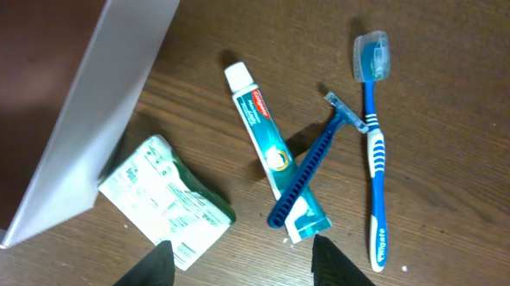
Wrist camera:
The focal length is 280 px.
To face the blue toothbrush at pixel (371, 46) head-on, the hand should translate 10 centimeters to the right and 6 centimeters up.
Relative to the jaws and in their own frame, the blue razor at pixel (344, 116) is 9 centimeters to the right, 1 centimeter up and 14 centimeters forward.
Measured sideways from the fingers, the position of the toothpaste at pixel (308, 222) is 6 centimeters to the right.
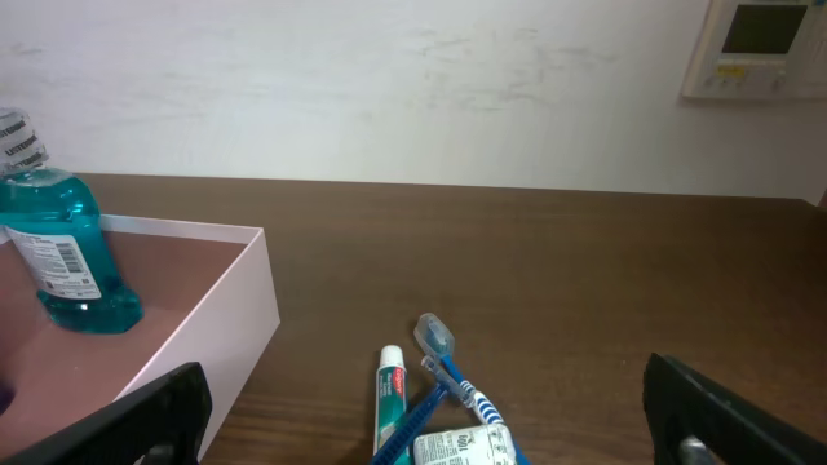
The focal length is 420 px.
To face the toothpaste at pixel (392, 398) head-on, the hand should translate 1 centimeter to the left and 14 centimeters down.
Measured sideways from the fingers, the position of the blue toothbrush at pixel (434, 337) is 2 centimeters to the right.
